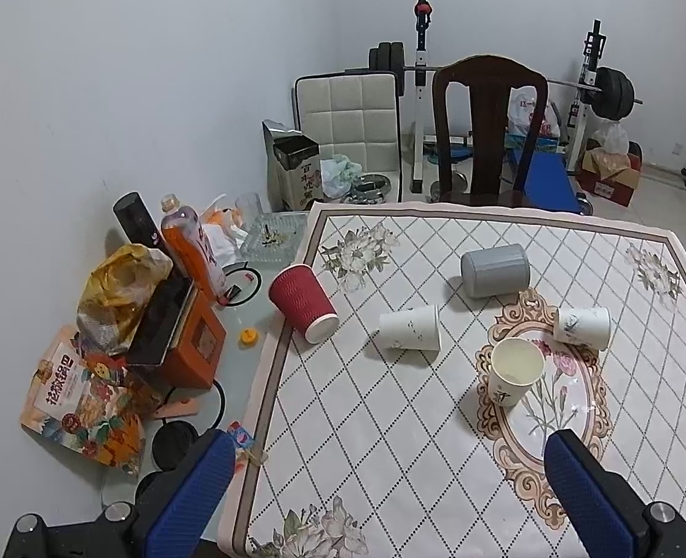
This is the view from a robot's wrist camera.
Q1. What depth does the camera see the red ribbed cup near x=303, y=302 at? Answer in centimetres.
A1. 57.9 cm

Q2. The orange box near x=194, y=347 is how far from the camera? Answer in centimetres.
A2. 53.9 cm

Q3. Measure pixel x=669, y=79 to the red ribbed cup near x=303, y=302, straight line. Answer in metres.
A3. 2.865 m

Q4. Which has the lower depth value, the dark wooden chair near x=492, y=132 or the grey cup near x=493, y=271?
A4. the grey cup

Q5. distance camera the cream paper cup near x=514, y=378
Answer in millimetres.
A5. 432 mm

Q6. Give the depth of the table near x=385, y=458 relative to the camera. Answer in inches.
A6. 18.1 in

